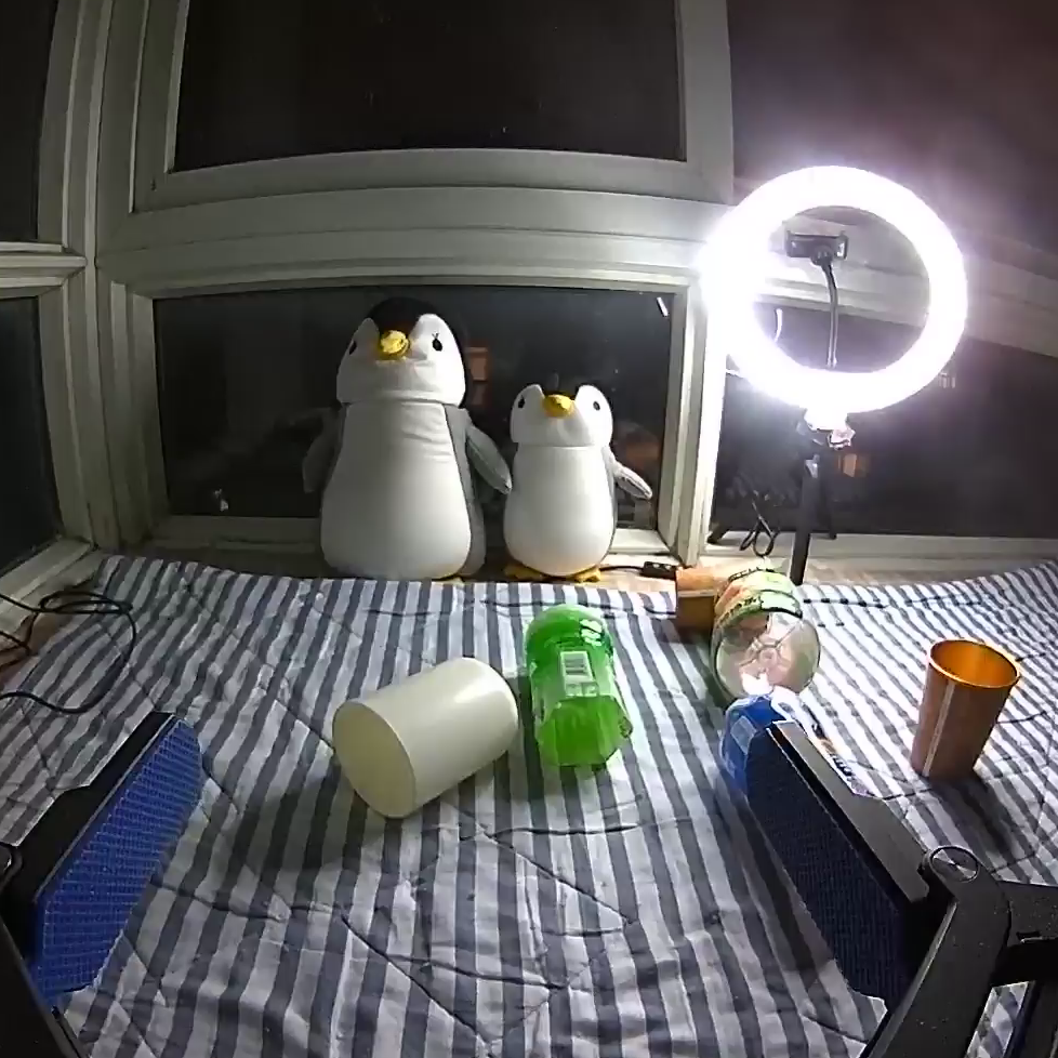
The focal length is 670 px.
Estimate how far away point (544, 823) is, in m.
0.38
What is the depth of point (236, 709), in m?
0.47
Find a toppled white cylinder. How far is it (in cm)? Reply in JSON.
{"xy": [425, 735], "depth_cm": 36.8}
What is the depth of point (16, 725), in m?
0.42
